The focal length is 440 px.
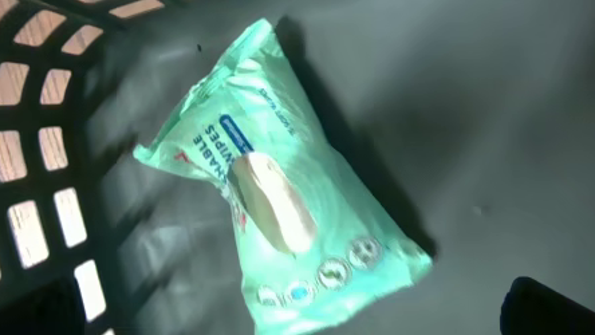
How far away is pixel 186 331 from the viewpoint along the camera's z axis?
226 millimetres

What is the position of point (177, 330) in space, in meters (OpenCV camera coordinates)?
(-0.062, 0.084, 0.227)

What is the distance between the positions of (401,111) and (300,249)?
76 millimetres

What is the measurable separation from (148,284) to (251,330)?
0.058 m

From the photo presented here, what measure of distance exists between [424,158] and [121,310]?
0.165 m

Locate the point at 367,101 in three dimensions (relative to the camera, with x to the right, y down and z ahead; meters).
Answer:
(0.031, -0.030, 0.194)

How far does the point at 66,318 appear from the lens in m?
0.091

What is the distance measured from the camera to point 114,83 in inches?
8.26

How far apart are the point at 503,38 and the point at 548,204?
7.4 cm

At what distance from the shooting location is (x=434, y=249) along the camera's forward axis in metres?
0.198

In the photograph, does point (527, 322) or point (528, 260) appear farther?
point (528, 260)

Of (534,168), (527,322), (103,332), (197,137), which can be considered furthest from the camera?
(103,332)

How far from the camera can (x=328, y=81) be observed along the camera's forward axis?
0.195m

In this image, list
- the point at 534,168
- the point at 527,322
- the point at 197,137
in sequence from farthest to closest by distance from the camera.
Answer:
the point at 534,168 > the point at 197,137 > the point at 527,322

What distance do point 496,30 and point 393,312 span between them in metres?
0.134

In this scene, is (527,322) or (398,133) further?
(398,133)

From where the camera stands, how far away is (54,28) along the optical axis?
182mm

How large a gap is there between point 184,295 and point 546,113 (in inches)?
7.45

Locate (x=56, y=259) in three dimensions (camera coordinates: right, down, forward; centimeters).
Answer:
(-10.6, 4.0, 19.1)

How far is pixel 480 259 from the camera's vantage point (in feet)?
0.643

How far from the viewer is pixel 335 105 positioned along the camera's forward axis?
19.6cm

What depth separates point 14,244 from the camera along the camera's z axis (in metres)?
0.172

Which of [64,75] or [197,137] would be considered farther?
[64,75]
